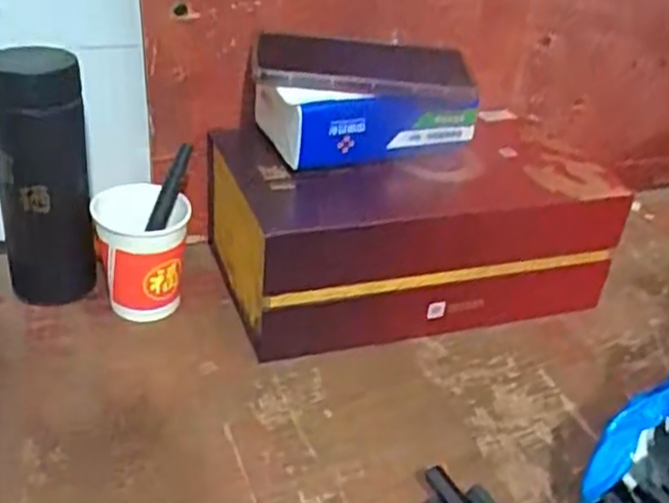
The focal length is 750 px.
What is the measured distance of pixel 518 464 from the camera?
0.49 m

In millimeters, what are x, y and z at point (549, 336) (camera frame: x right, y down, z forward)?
(173, 68, 609)

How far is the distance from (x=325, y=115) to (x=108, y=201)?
7.02 inches

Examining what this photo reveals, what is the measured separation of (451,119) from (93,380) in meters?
0.33

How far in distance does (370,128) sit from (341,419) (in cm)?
21.4

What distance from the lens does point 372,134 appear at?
565 millimetres

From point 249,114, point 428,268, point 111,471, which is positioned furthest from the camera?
point 249,114

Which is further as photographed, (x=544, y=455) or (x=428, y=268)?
(x=428, y=268)

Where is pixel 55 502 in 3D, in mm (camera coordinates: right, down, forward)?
(-159, 143, 428)

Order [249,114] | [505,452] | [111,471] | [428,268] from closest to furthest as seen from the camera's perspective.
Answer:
[111,471], [505,452], [428,268], [249,114]

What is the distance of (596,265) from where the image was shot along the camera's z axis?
0.62 metres

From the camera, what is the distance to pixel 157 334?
0.57 m

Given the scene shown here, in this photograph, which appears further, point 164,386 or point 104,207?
point 104,207

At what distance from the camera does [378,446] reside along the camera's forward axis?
1.580ft

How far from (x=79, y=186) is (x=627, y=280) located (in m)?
0.47

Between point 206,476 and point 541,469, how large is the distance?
0.21 m

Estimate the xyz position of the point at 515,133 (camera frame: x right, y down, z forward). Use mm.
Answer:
(157, -102, 654)

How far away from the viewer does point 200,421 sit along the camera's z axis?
483 mm

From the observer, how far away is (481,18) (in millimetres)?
687

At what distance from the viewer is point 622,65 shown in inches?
29.59

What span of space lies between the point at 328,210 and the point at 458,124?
122 millimetres

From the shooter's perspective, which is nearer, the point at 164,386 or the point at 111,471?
the point at 111,471

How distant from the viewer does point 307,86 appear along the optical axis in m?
0.54
